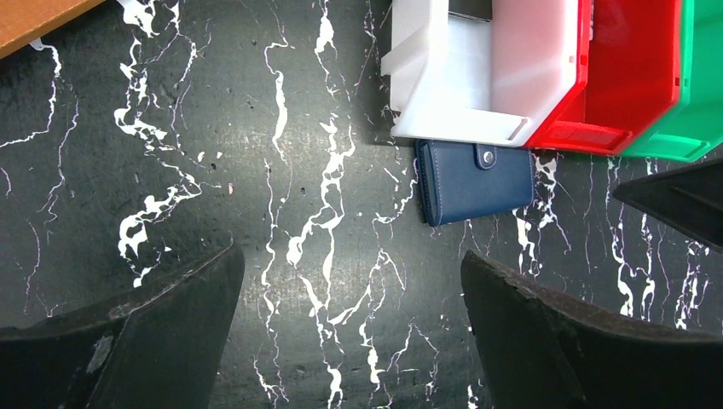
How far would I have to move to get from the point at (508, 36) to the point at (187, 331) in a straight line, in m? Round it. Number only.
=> 0.32
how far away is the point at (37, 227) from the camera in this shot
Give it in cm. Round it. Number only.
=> 22
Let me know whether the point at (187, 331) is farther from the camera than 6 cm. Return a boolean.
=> true
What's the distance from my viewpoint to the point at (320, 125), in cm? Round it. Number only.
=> 28
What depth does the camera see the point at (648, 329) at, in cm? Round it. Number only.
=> 7
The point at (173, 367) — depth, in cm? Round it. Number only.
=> 9
